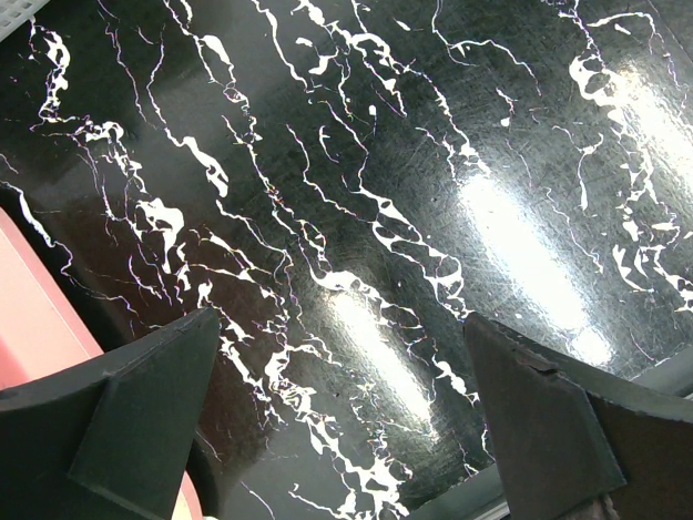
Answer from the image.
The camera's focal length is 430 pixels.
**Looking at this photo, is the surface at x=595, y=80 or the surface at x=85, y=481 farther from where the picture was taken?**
the surface at x=595, y=80

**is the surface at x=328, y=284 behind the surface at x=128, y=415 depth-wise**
yes

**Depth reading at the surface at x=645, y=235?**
approximately 28.7 cm

